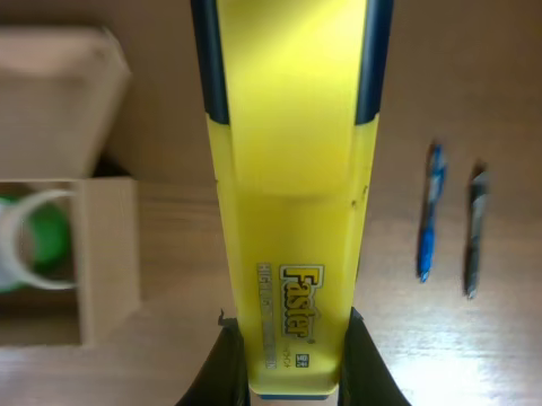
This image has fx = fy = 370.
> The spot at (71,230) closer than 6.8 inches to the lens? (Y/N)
N.
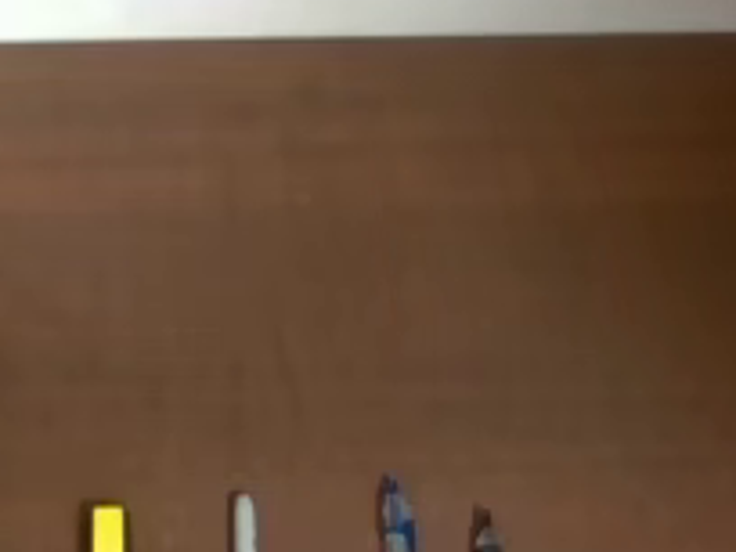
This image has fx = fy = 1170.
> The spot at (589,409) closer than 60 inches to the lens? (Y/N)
Y.
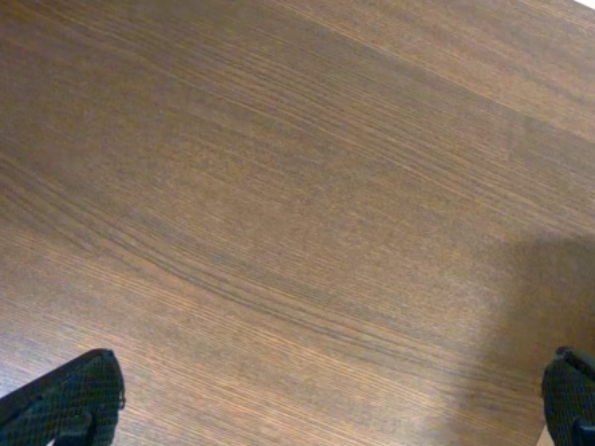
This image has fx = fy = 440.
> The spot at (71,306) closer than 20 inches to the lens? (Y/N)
Y.
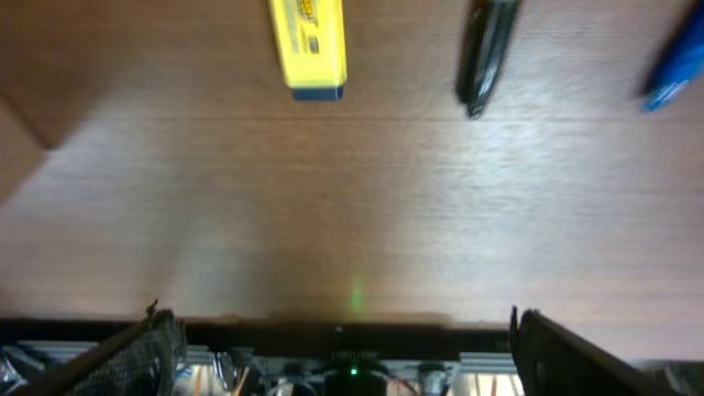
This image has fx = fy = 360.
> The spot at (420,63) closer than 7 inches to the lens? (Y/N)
Y.
